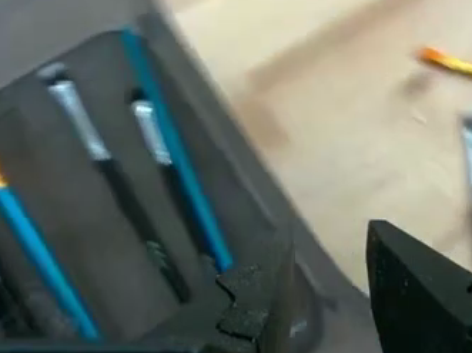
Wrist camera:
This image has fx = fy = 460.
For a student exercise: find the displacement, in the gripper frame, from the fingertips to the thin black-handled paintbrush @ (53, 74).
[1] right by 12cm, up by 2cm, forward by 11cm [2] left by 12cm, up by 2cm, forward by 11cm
2
